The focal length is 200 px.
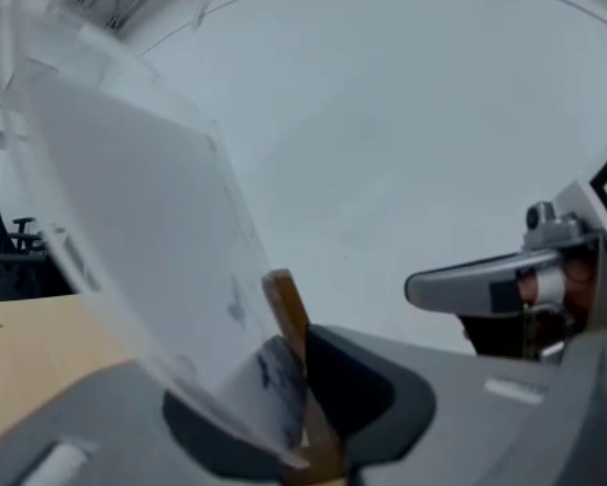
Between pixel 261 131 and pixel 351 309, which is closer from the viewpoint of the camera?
pixel 351 309

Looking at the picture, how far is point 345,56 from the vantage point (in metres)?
0.439

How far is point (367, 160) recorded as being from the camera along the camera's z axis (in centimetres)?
43.7

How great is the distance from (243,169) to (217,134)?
0.183 m

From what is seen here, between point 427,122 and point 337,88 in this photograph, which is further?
point 337,88

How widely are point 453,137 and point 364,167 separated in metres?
0.216

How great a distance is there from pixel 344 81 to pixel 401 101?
158mm

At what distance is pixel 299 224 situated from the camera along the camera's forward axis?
48.9 centimetres

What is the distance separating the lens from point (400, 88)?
0.403 metres

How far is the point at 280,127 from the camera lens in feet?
1.654

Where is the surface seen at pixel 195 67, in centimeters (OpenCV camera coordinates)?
(-44.4, -74.4, 62.5)

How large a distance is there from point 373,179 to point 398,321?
0.311m

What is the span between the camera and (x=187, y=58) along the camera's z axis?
64.7 centimetres

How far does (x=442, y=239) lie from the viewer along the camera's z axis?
39.0cm

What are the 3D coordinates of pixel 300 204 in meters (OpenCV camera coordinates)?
(-0.006, -0.094, 0.489)

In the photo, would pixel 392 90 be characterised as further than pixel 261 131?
No

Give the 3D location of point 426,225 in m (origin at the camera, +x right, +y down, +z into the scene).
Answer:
(0.256, -0.032, 0.401)

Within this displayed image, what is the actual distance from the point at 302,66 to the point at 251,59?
0.213 m

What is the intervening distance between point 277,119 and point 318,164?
18.9 centimetres

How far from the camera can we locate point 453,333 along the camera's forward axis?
376 millimetres

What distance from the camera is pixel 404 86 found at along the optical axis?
0.399 metres
